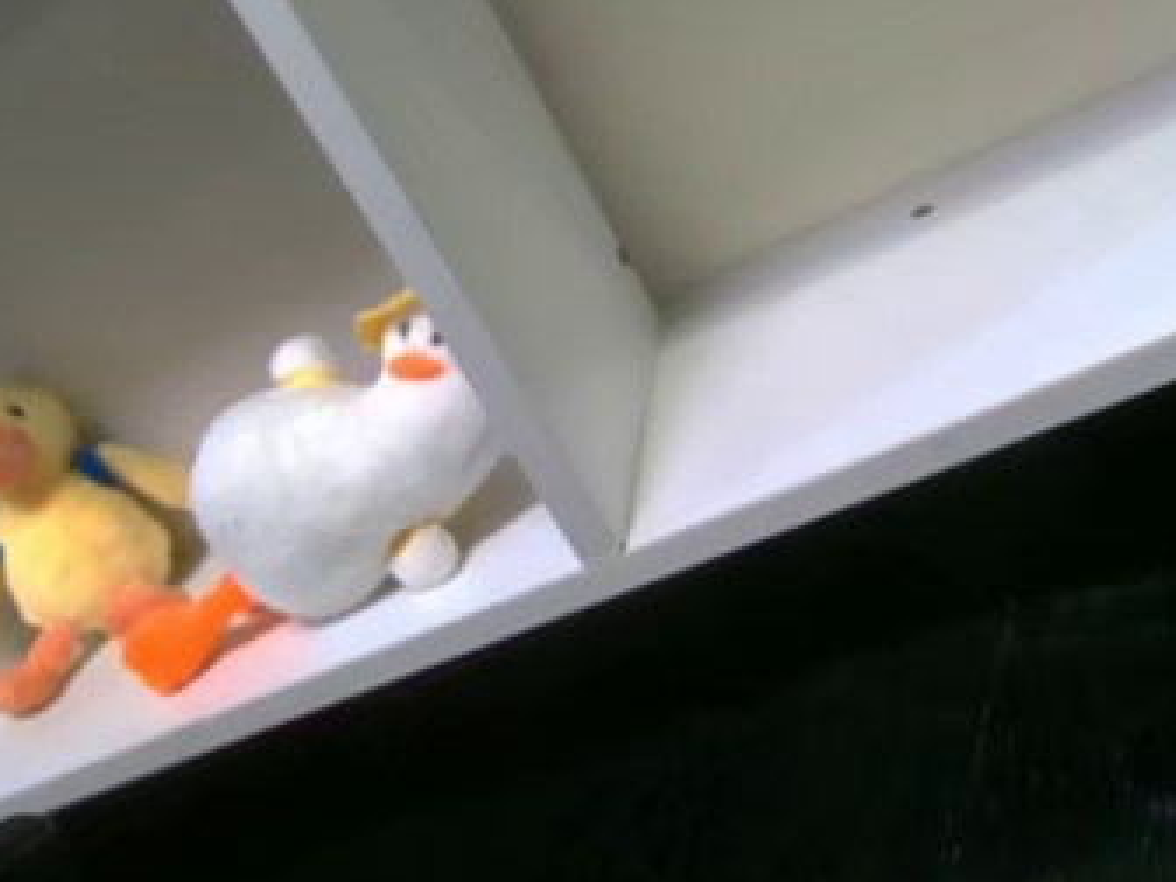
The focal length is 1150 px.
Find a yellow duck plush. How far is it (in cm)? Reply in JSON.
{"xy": [64, 537], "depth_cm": 47.3}
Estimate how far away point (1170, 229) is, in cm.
32.5
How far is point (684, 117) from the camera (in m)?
0.46
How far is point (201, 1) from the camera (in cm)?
42.1
